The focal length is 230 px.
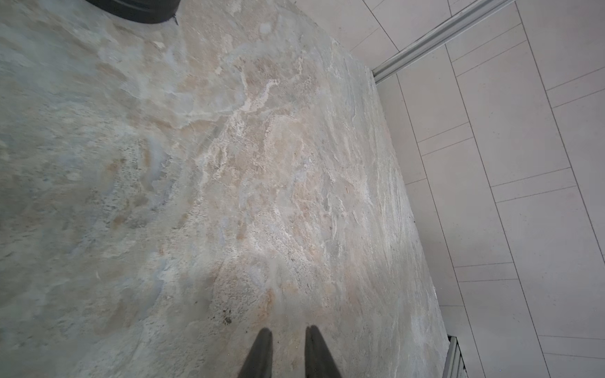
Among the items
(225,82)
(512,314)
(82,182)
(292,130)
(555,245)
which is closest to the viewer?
(82,182)

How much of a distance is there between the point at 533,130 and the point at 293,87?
57.4cm

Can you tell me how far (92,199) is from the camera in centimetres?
12.8

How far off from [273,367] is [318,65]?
417 millimetres

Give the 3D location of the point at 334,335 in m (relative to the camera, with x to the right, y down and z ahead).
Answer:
(0.036, 0.158, 0.261)

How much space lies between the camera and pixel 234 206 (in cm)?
20.4

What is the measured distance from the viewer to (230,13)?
0.274m

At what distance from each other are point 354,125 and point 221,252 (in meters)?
0.382

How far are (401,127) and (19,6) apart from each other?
74.6 centimetres

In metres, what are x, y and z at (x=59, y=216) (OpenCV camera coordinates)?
(-0.129, 0.014, 0.115)

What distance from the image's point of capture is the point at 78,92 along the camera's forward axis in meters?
0.138

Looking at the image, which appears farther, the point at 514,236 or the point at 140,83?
the point at 514,236

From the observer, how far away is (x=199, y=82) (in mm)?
212

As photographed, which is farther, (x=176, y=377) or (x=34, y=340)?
(x=176, y=377)

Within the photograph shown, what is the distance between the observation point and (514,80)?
0.581 m

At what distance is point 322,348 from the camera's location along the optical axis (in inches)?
2.99

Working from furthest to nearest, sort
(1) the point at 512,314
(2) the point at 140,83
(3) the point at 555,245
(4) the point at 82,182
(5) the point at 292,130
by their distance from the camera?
(1) the point at 512,314
(3) the point at 555,245
(5) the point at 292,130
(2) the point at 140,83
(4) the point at 82,182

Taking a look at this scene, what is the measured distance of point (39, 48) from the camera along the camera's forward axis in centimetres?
13.0

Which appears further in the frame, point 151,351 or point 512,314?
point 512,314

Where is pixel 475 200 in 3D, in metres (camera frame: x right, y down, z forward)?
(0.439, 0.031, 0.623)

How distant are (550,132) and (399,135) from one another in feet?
1.002

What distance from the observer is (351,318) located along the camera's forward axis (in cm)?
29.4

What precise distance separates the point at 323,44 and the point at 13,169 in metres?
0.476
